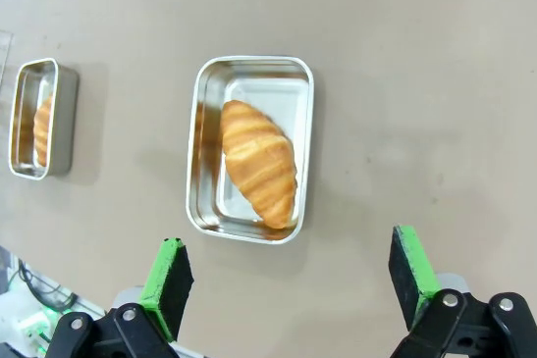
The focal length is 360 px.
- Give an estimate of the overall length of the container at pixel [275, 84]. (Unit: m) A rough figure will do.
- 0.19 meters
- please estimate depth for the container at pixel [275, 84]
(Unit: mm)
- 391 millimeters
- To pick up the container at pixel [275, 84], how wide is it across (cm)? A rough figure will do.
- 12 centimeters
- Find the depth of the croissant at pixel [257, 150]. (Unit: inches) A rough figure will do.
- 14 inches
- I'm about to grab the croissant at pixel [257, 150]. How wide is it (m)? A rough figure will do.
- 0.07 meters
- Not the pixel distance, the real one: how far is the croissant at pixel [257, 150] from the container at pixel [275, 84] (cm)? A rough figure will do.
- 9 centimeters
